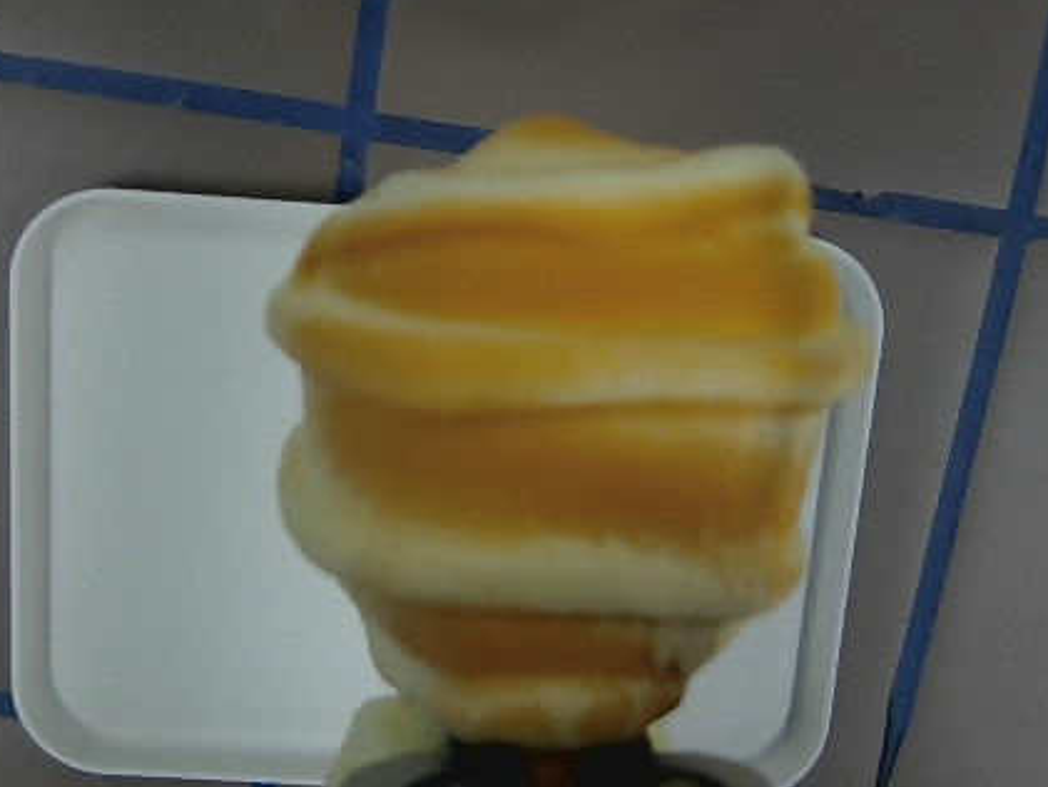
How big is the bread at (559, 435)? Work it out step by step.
Physical size ≈ 6.1 cm
Edges: (295, 539), (849, 322)
Size in pixels = √((849 - 295)² + (539 - 322)²) = 595 px
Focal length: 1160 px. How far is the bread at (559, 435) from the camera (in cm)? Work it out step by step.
Depth = focal length · physical size / size in pixels = 1160 · 6.1 / 595 = 11.9 cm
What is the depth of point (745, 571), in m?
0.113
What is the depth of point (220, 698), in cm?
44.0
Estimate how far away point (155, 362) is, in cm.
41.6
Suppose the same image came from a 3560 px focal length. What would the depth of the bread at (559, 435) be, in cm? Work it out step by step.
Depth = focal length · physical size / size in pixels = 3560 · 6.1 / 595 = 36.5 cm
